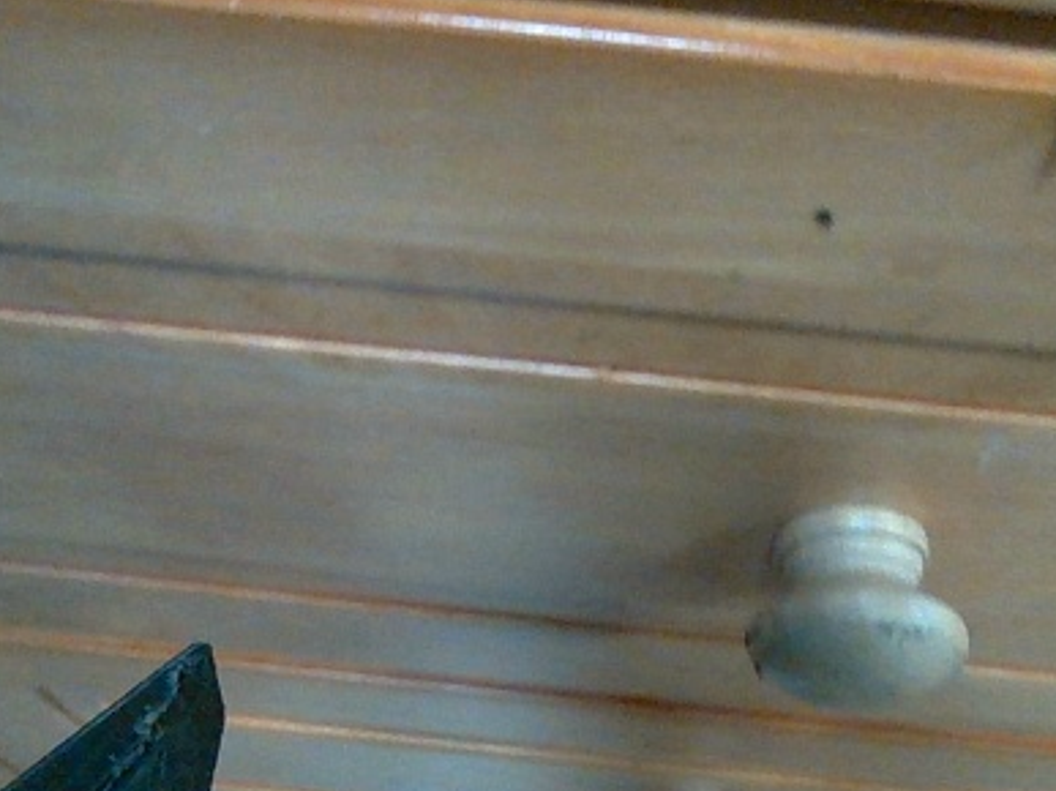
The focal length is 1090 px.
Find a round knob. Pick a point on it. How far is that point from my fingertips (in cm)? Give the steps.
Where the fingertips would meet: at (640, 674), depth ≈ 10.0 cm
Round knob: at (855, 636), depth ≈ 11.5 cm
Forward = object depth - fingertip depth = 11.5 - 10.0 = 1.5 cm
Right of the fingertips ≈ 2.4 cm
Down from the fingertips ≈ -0.1 cm
Straight-line distance = sqrt(forward^2 + right^2 + down^2) = sqrt(1.5^2 + 2.4^2 + (-0.1)^2) = 2.8 cm
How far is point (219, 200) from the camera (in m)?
0.087
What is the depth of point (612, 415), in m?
0.109
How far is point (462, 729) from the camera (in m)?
0.218
